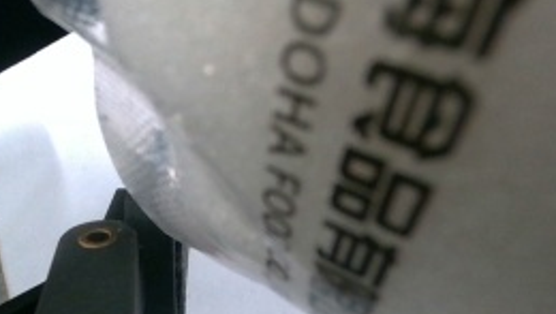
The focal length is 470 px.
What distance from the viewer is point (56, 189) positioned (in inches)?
10.49

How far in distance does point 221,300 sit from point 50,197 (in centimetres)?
12.8

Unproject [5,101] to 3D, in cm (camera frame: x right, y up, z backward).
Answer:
(-20.5, 4.2, -32.4)

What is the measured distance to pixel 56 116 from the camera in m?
0.303

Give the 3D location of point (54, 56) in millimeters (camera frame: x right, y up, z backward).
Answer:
(-176, 79, -343)

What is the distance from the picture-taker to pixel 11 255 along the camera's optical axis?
0.245 m

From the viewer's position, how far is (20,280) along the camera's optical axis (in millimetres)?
234

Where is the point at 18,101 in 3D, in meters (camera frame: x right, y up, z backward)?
(-0.193, 0.041, -0.321)

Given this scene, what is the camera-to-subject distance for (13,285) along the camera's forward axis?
233 millimetres

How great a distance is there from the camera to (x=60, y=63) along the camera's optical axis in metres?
0.336

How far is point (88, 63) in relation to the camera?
0.330 meters

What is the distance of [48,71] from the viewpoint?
1.094 ft

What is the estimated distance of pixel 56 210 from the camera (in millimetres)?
257
